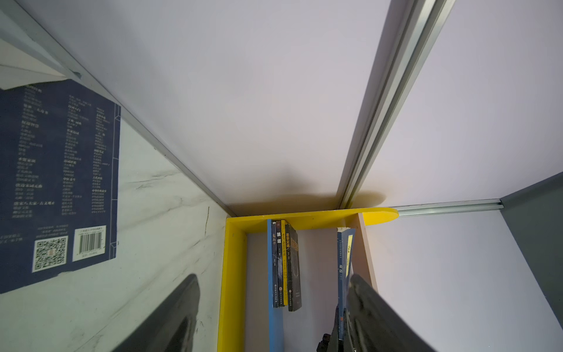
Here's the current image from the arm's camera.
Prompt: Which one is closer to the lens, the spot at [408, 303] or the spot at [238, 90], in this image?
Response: spot at [238, 90]

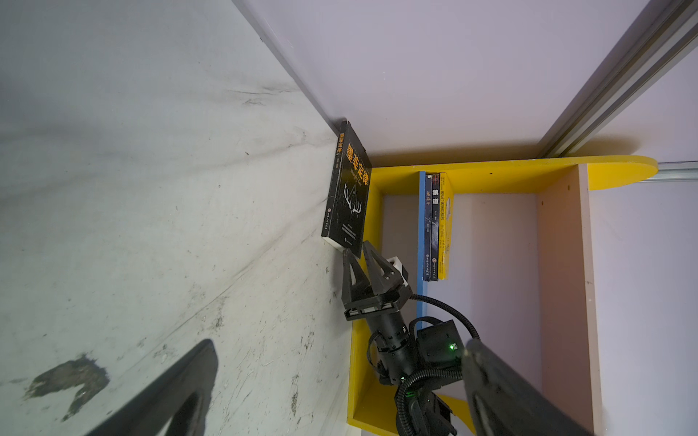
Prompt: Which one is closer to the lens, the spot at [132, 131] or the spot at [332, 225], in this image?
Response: spot at [132, 131]

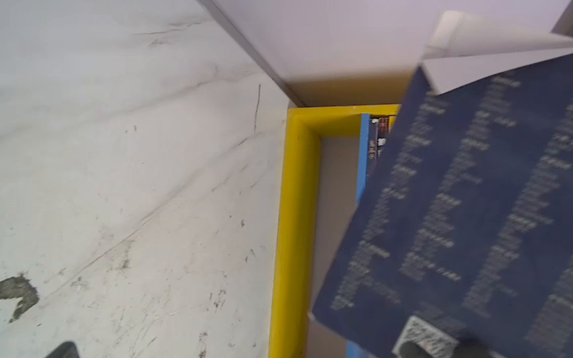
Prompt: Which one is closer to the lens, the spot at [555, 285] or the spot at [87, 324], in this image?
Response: spot at [555, 285]

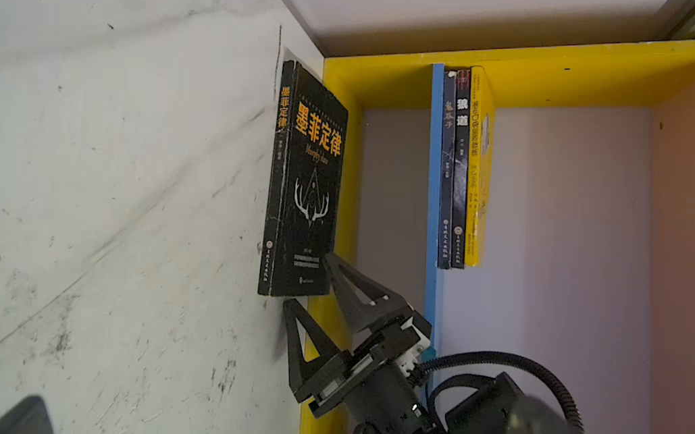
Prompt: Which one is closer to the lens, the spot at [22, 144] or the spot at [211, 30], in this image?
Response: spot at [22, 144]

